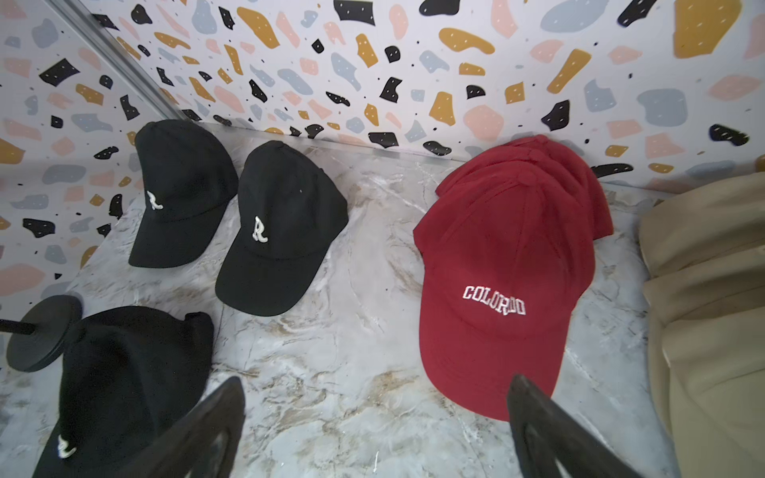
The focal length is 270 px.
<question>In the direction the gripper is pointing, how far off is the black cap seen at (293,206)? I need it in centimetres. No need to be exact.</question>
<answer>29 cm.</answer>
<question>How far in the gripper's pointing direction does the red cap seen at (503,238) lie beyond the fingertips? I need it in centimetres. No need to be exact.</question>
<answer>18 cm.</answer>
<question>The red cap seen at (503,238) is to the right of the end effector, true? True or false?</question>
<answer>True.</answer>
<question>Relative to the gripper, how far over to the left or right is the black cap seen at (293,206)? I need it in centimetres. No need to be exact.</question>
<answer>Left 12 cm.</answer>
